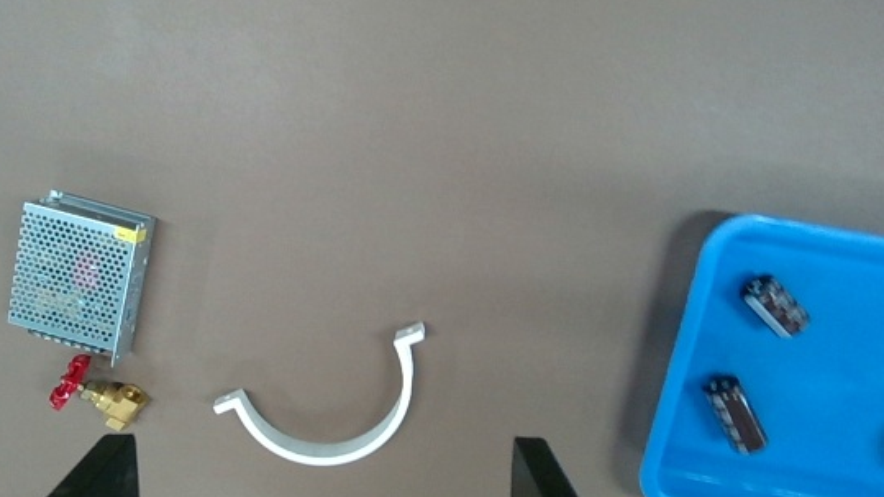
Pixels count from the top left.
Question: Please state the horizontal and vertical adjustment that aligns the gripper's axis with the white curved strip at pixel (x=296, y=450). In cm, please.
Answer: left by 5.2 cm and down by 16.8 cm

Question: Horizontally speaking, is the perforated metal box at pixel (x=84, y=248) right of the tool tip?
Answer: no

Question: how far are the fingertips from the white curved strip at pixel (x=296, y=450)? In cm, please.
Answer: around 42.9 cm

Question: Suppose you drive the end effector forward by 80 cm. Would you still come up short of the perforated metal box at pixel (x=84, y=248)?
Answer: no

